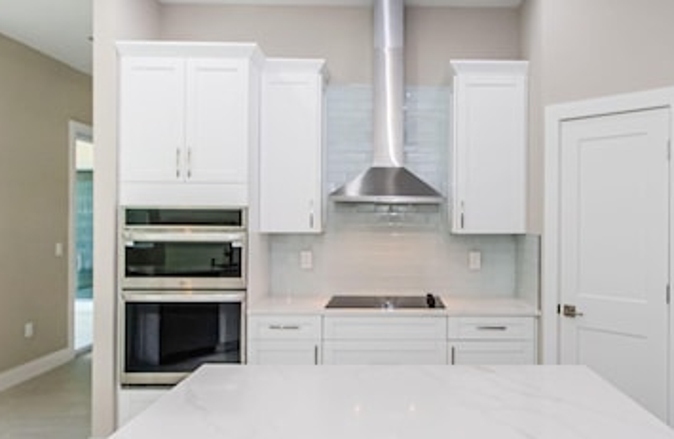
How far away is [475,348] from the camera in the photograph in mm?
3874

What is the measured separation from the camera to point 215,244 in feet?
13.0

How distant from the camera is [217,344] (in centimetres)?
395

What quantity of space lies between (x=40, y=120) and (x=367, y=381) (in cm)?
545

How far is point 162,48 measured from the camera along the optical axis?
160 inches

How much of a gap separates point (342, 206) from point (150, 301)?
1.46 meters

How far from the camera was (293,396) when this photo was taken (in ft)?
6.20

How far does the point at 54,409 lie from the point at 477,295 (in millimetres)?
3291

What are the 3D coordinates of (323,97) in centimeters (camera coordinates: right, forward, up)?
(-7, 452, 79)

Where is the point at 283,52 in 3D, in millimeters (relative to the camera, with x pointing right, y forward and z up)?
(-348, 4750, 1136)

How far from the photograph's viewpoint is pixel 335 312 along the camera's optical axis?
3948 millimetres

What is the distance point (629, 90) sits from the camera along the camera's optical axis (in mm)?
3404

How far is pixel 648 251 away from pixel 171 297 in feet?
8.70

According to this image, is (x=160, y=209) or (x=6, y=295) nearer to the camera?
(x=160, y=209)

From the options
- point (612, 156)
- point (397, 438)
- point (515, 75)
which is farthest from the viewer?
point (515, 75)

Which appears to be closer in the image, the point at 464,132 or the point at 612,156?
the point at 612,156

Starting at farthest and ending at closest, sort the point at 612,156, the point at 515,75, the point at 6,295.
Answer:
the point at 6,295 → the point at 515,75 → the point at 612,156

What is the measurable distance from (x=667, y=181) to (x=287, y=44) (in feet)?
8.87

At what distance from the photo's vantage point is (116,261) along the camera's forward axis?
13.2 ft

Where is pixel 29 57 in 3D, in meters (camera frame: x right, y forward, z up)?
(-2.67, 6.30, 1.39)

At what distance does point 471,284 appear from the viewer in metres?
4.60

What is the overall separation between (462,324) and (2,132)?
4264mm

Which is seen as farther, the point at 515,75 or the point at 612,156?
the point at 515,75
